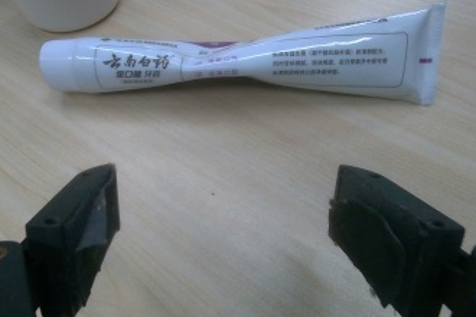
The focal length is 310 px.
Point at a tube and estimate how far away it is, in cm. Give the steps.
Location: (237, 59)
Endpoints: (57, 89), (439, 53)
Size in the image = sqrt((439 - 57)**2 + (89 - 53)**2) = 384 px
Real size ~ 19.2 cm
Distance = focal length * real size / size in the image = 310 * 19.2 / 384 = 15.5 cm
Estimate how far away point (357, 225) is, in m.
0.084
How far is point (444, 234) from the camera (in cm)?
6.2
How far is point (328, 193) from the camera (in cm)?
13.8
